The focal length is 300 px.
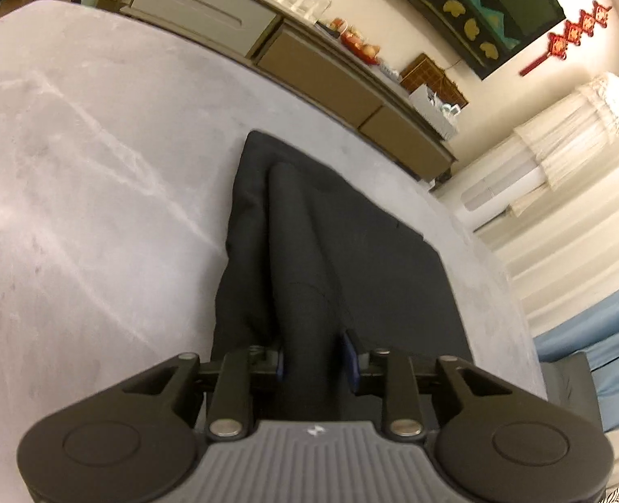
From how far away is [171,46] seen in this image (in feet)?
0.966

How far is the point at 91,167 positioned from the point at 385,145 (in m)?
1.488

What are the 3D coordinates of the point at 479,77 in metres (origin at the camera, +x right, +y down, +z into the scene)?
(0.959, -1.021, 1.352)

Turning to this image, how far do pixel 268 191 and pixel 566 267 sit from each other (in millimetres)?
2035

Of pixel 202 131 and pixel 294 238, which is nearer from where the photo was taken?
pixel 294 238

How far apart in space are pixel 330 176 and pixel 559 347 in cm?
197.5

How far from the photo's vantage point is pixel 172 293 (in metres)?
0.158

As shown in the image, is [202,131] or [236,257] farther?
[202,131]

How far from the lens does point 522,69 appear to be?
132.8 cm

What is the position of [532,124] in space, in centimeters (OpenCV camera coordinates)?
(136.8, -82.0, 140.2)

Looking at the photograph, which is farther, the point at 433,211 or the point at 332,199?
the point at 433,211

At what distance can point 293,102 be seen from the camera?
39.6 cm

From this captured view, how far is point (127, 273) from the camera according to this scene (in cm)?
14.6

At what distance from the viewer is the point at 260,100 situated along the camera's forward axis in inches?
13.52

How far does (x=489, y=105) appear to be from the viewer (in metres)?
1.583

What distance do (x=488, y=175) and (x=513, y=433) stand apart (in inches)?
79.30

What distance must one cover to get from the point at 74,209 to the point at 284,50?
1.229 meters

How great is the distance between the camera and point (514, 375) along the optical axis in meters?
0.431

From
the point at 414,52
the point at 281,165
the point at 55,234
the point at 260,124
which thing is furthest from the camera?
the point at 414,52

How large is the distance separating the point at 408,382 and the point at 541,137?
6.579 feet

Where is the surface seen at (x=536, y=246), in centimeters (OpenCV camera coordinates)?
(150.9, -6.1, 162.9)

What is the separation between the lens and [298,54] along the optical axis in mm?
1083

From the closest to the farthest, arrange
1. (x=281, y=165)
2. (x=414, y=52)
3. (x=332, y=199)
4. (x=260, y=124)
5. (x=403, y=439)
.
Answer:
1. (x=403, y=439)
2. (x=281, y=165)
3. (x=332, y=199)
4. (x=260, y=124)
5. (x=414, y=52)
